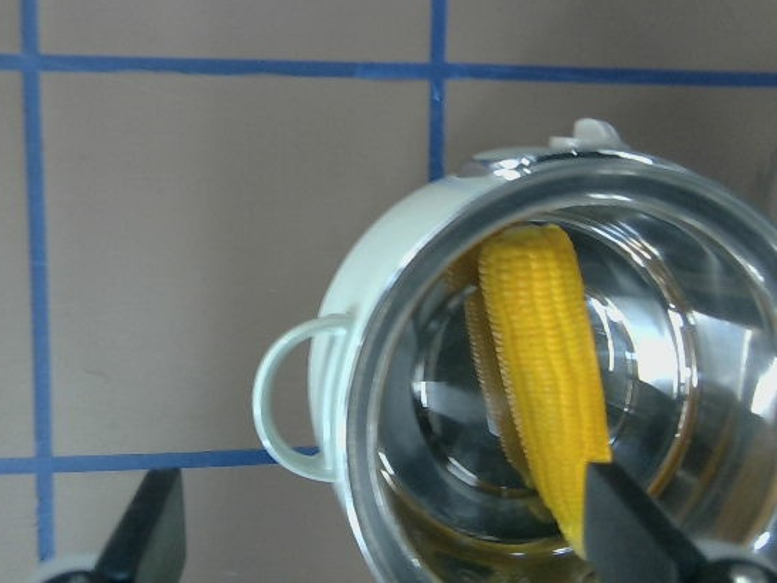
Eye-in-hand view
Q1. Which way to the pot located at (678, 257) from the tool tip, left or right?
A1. right

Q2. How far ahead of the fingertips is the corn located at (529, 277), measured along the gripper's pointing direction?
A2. approximately 16.2 centimeters

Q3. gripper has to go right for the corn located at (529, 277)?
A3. yes

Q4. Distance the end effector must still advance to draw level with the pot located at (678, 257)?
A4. approximately 18.3 centimeters

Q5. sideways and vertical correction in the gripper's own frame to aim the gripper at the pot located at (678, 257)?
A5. 17.0 centimeters to the right, 3.2 centimeters up

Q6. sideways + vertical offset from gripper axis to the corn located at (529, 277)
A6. 8.6 centimeters to the right, 2.5 centimeters up

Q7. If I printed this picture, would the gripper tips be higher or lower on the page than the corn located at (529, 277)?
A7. lower

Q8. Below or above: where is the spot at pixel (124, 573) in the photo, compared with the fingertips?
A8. below

